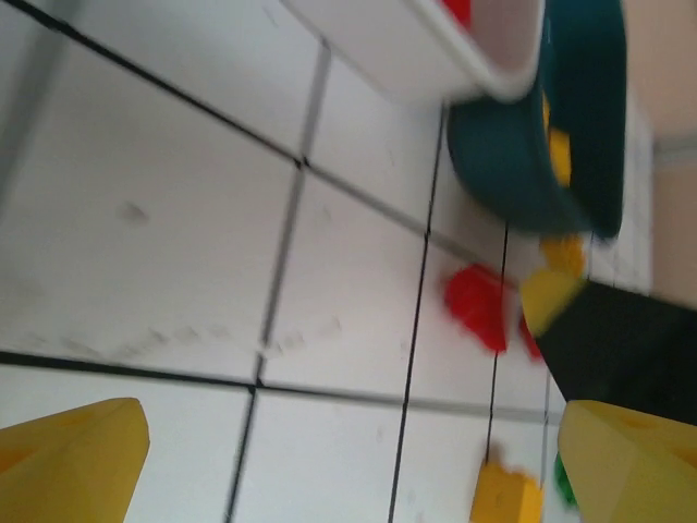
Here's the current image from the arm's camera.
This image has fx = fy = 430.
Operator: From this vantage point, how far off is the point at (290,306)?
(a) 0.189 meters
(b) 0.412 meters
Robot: a
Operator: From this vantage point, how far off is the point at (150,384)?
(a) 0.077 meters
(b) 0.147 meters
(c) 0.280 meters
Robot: b
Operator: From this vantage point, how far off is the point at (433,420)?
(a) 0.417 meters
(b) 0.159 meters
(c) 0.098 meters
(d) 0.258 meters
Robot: d
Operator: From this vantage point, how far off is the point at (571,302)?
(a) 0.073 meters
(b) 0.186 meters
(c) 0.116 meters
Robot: b
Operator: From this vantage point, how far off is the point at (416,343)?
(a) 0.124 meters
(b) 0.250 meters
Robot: b
